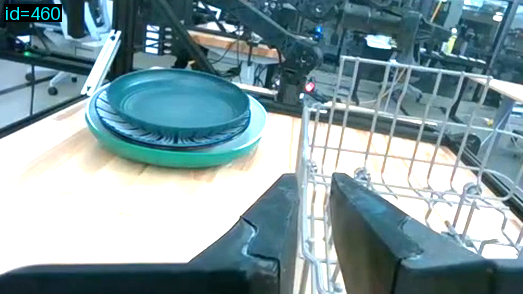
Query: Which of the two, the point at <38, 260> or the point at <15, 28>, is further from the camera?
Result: The farther one is the point at <15, 28>.
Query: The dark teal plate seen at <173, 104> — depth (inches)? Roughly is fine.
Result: Looks like 21 inches.
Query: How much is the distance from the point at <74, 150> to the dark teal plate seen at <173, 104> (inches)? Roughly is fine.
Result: 6 inches
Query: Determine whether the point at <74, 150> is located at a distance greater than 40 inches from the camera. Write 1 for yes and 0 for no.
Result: 0
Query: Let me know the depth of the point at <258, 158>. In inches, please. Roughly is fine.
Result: The depth is 21 inches.
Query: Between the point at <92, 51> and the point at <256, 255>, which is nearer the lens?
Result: The point at <256, 255> is closest.
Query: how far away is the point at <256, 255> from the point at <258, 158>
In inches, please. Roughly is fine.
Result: Around 19 inches.
